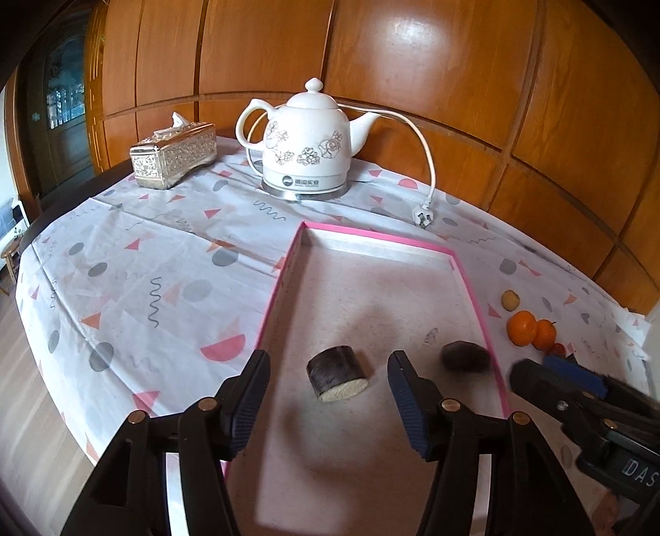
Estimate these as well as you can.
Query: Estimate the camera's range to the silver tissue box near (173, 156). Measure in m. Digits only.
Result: 0.362
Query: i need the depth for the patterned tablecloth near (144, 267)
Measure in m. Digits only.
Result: 0.239
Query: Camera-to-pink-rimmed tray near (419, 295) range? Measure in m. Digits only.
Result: 0.255
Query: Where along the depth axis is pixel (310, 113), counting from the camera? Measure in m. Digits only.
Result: 0.302
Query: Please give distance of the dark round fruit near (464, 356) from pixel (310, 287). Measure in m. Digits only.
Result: 0.153
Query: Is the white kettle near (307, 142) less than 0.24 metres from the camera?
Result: no
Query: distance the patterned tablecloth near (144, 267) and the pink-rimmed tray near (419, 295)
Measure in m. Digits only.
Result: 0.312
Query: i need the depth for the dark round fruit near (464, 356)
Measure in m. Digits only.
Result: 0.176
